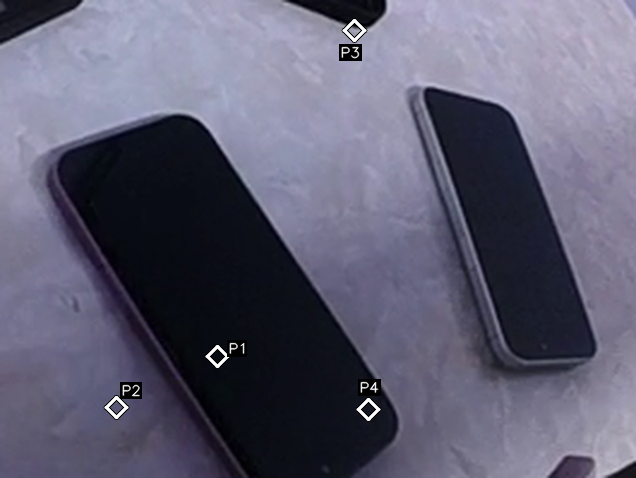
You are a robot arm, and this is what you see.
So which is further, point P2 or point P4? Point P4 is further away.
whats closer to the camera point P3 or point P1 It's point P1.
